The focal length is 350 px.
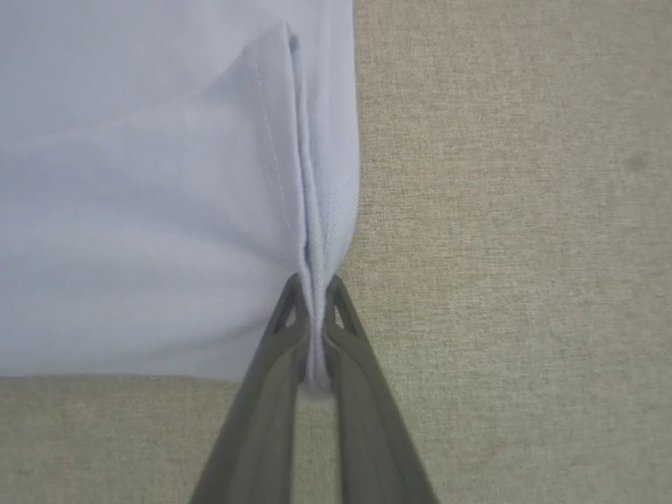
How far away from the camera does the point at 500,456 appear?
145mm

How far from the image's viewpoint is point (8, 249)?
0.411 feet

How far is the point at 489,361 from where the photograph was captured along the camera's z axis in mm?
148

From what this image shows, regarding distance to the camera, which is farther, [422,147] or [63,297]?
[422,147]

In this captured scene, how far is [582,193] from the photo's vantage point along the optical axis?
0.16m

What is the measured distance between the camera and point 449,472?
0.465 ft

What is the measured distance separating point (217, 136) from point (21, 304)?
105 mm

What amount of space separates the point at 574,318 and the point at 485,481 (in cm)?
7.7

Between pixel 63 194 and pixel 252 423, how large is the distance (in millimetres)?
132

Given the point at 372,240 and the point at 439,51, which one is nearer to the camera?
the point at 372,240

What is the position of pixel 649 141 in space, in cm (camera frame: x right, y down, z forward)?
(14.9, -5.3, 17.3)

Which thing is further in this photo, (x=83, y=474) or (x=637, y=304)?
(x=637, y=304)

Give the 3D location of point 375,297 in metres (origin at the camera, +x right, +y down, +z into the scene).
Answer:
(0.016, 0.019, 0.145)

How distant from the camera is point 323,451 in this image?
5.37 inches

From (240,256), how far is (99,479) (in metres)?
0.11

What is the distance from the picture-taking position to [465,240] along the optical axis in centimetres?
15.3

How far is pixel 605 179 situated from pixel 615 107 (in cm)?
3.9

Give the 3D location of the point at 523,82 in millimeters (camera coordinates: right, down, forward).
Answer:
(89, -80, 170)

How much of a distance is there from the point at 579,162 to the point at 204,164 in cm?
16.7

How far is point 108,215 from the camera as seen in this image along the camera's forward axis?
132 mm

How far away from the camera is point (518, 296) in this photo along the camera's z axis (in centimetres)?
15.3
